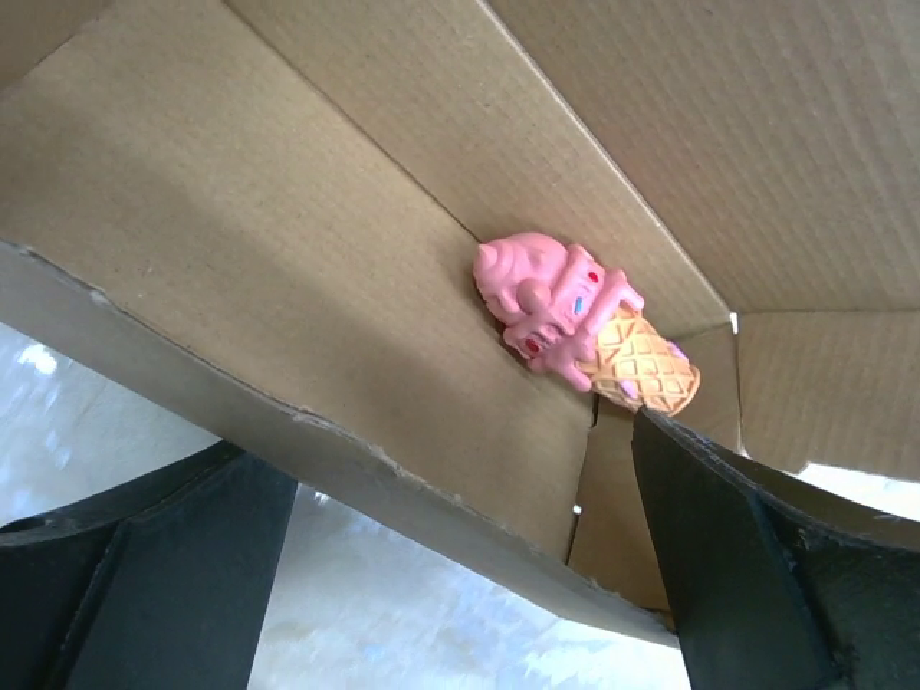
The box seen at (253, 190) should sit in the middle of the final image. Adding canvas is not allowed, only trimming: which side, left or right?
right
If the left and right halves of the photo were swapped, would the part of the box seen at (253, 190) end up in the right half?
yes
